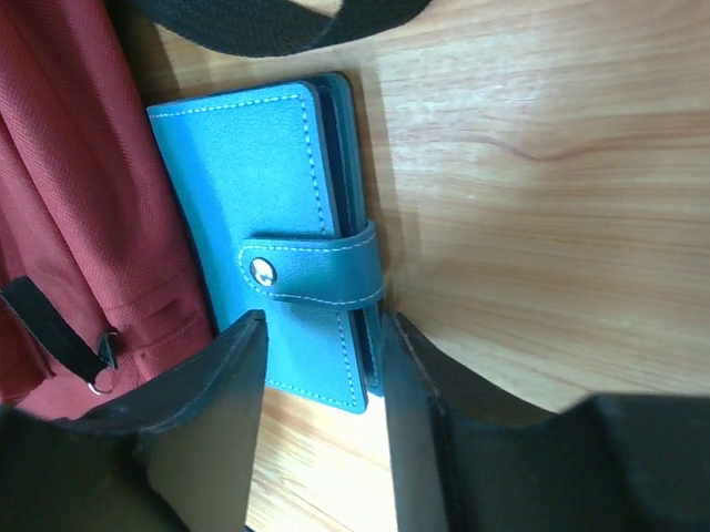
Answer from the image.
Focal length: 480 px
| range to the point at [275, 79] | 5 inches |
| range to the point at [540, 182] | 4 inches |
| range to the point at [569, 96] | 4 inches |
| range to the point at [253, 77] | 6 inches |
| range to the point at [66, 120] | 5 inches |
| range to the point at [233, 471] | 4 inches |
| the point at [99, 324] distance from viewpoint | 7 inches |
